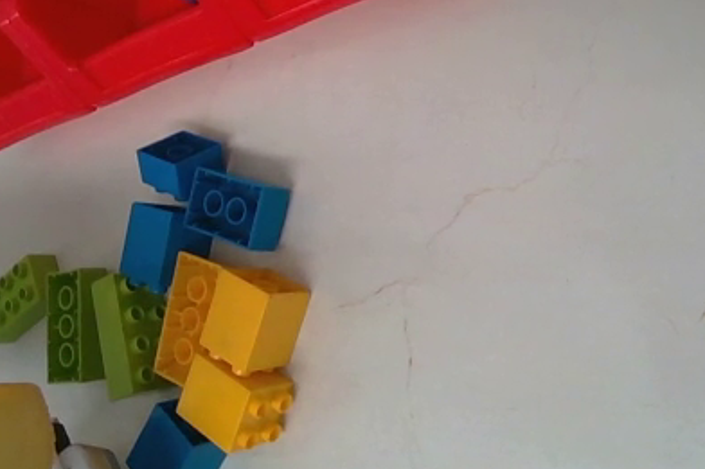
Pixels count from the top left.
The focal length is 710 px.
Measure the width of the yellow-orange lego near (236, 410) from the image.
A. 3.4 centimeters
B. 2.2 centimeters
A
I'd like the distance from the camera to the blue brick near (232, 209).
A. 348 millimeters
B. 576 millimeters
A
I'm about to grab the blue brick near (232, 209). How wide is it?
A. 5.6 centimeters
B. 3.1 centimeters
B
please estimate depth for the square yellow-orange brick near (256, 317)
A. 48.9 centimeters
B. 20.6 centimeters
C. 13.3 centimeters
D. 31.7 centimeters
D
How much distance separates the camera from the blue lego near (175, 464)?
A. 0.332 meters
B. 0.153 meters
A
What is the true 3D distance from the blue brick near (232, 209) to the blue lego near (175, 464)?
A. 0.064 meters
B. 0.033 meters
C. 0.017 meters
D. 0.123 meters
D
